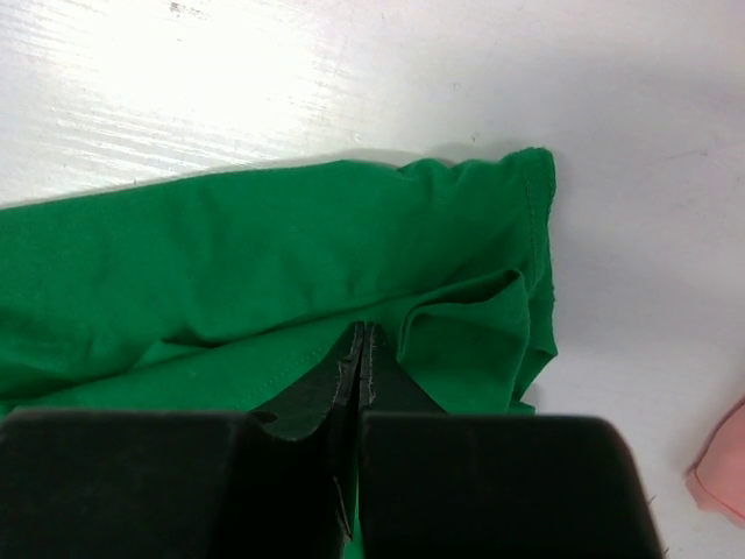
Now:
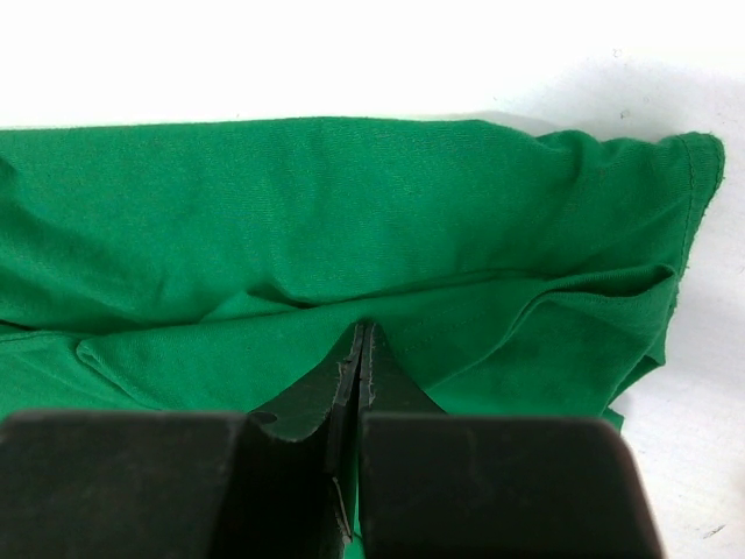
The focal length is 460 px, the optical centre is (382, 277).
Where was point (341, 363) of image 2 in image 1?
on the gripper
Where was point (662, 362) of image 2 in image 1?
[555, 353]
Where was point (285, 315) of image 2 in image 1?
[201, 356]
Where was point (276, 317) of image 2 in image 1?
[192, 359]
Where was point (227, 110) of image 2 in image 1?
[124, 178]
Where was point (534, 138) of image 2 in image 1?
[396, 169]
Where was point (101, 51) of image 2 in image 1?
[2, 141]
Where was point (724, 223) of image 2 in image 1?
[586, 219]
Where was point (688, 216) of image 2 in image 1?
[530, 222]
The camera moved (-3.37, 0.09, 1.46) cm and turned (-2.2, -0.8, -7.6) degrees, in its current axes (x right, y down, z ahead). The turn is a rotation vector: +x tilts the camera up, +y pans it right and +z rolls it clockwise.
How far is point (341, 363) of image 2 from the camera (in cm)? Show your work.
Same point in image 1: it moves with the camera, so can't triangulate
Depth by eye ≈ 10.5 cm
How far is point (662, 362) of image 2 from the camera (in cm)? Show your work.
Same point in image 1: (555, 353)
Lens distortion: small
Corrected for the turn = (555, 353) rotated by (2.2, 0.8, 7.6) degrees = (551, 358)
Disparity in x = 551 - 662 = -111 px
Pixels from centre = 551 - 382 = 169 px
Depth = (focal length · move right - pixels from centre · move ahead) / disparity = (460 · (-3.37) - 169 · 1.46) / (-111) = (-1550.2 - 246.74) / (-111) = -1796.94 / (-111) = 16.2 cm
